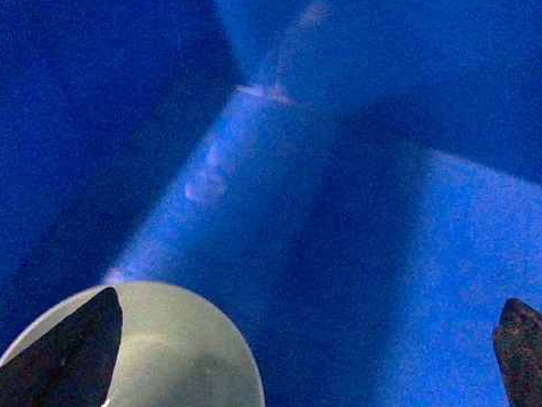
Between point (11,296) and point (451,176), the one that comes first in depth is point (11,296).
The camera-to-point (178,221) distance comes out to two hundred ninety-six millimetres.
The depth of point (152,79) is three hundred forty-four millimetres.
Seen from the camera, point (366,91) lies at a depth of three hundred thirty-four millimetres.
